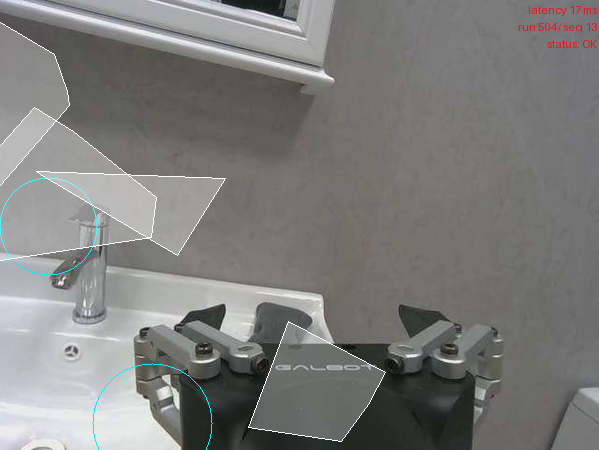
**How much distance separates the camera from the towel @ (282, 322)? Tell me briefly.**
Around 62 centimeters.

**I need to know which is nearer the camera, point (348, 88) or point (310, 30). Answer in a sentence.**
I'd say point (310, 30).

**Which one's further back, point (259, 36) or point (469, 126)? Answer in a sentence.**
Point (469, 126) is farther.

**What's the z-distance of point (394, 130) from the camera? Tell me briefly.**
Depth: 68 centimeters.

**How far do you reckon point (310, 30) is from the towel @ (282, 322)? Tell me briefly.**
~45 centimeters

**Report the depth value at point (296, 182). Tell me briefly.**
Maybe 68 centimeters.

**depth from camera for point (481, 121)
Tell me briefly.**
70 centimeters or so.

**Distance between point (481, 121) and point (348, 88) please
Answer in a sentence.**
That's roughly 27 centimeters.

